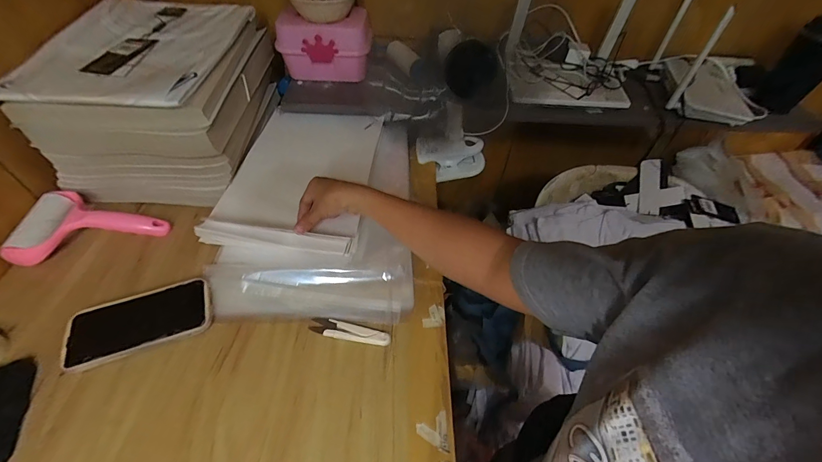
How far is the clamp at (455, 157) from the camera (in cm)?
69.3
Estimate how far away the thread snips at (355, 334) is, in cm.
45.0
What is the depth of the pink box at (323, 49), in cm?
69.0
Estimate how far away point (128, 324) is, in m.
0.438
